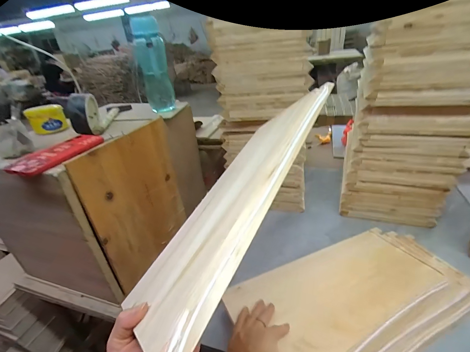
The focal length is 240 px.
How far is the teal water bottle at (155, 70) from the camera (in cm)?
66.9
